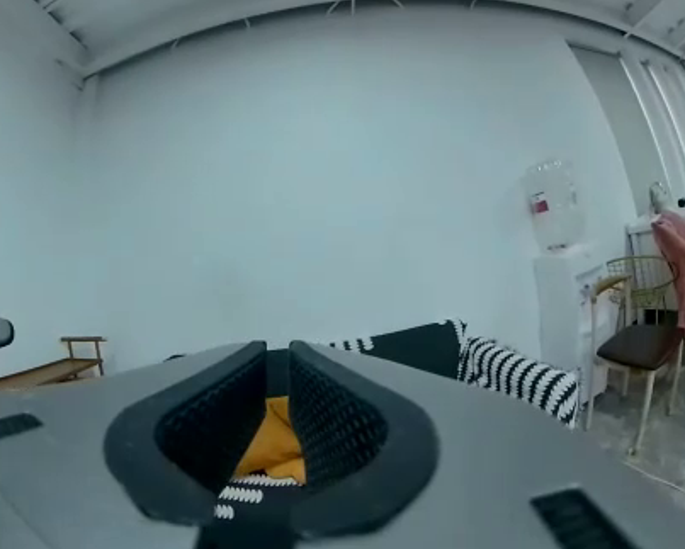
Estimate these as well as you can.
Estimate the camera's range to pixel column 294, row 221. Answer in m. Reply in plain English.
Pixel column 294, row 221 appears at a camera distance of 1.22 metres.
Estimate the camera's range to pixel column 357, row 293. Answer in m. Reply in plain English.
The distance from the camera to pixel column 357, row 293 is 1.26 metres.
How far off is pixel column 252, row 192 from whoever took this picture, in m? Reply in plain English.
The camera is separated from pixel column 252, row 192 by 1.19 metres.
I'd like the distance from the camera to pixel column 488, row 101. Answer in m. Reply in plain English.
The picture puts pixel column 488, row 101 at a depth of 1.31 metres.
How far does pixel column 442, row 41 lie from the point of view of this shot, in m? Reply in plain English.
The picture puts pixel column 442, row 41 at a depth of 1.27 metres.
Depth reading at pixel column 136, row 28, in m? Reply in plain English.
The depth of pixel column 136, row 28 is 0.88 metres.
